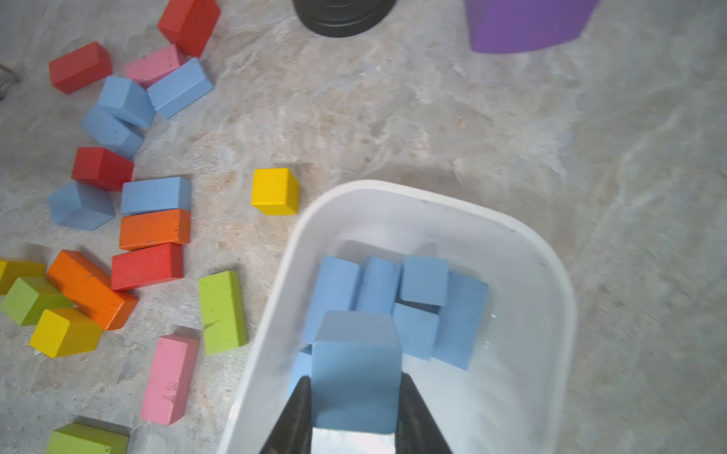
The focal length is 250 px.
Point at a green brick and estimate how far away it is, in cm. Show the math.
Pixel: (220, 295)
Edges: (201, 315), (242, 309)
Apparent size = √((242 − 201)² + (315 − 309)²) = 41 px
Real size ≈ 3.5 cm
Distance from the camera = focal length × real size ÷ apparent size = 250 × 3.5 ÷ 41 = 21.3 cm
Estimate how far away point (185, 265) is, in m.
0.248
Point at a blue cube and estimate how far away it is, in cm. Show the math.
Pixel: (357, 347)
Edges: (311, 367), (401, 375)
Apparent size = √((401 − 311)² + (375 − 367)²) = 90 px
Real size ≈ 2.9 cm
Distance from the camera = focal length × real size ÷ apparent size = 250 × 2.9 ÷ 90 = 8.1 cm
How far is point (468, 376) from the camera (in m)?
0.193
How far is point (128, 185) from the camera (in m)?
0.255
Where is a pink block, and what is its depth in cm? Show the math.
Pixel: (175, 356)
Edges: (150, 375), (190, 384)
Apparent size = √((190 − 150)² + (384 − 375)²) = 41 px
Real size ≈ 3.3 cm
Distance from the camera = focal length × real size ÷ apparent size = 250 × 3.3 ÷ 41 = 20.1 cm
